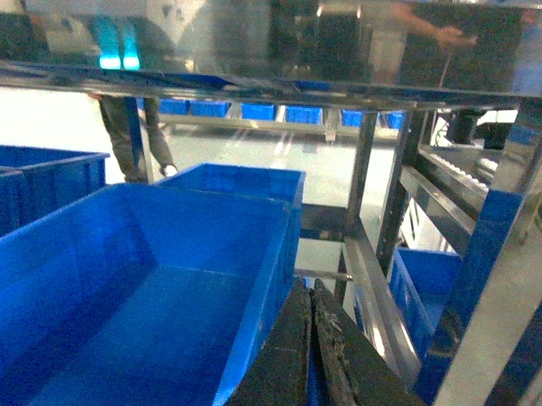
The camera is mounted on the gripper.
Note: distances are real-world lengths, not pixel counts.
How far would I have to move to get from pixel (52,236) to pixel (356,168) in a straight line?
roughly 72.7 cm
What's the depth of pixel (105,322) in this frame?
roughly 50.2 cm
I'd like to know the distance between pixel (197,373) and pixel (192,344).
roughly 5.3 cm
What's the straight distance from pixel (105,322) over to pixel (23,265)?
roughly 14.2 cm
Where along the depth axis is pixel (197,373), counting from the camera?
roughly 42.9 cm
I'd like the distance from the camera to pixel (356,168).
roughly 93.6 cm
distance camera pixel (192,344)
roughly 47.6 cm
